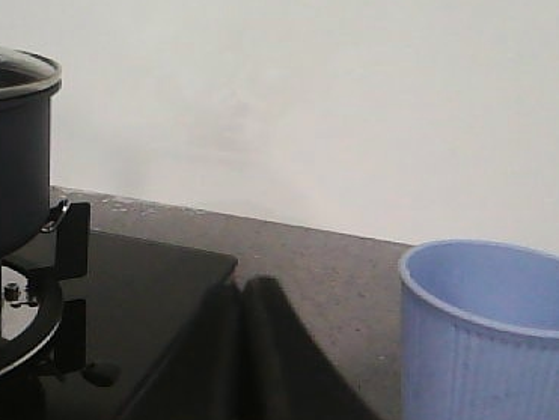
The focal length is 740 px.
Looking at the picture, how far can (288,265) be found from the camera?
1.770 feet

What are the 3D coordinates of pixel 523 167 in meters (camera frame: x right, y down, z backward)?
(0.188, -0.033, -0.579)

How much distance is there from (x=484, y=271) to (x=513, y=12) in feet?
0.96

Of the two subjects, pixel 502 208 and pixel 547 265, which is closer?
pixel 547 265

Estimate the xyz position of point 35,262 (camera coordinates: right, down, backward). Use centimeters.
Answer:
(-15.6, 3.3, -47.2)

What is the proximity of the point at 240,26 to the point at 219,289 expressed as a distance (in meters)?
0.51

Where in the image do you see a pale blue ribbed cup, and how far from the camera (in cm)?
(510, 369), 25.5 cm

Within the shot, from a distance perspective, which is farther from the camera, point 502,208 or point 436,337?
point 502,208

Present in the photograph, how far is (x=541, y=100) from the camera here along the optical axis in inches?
22.05

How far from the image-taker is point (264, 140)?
61.3 cm

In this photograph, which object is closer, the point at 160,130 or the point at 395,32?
the point at 395,32

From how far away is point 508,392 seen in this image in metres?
0.26

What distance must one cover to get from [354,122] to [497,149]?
11.1 centimetres

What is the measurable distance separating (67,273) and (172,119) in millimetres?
210

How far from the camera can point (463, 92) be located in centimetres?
57.0

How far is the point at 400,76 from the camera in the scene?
0.58m

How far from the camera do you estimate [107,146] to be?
2.111 feet

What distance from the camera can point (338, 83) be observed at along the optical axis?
58.7 centimetres
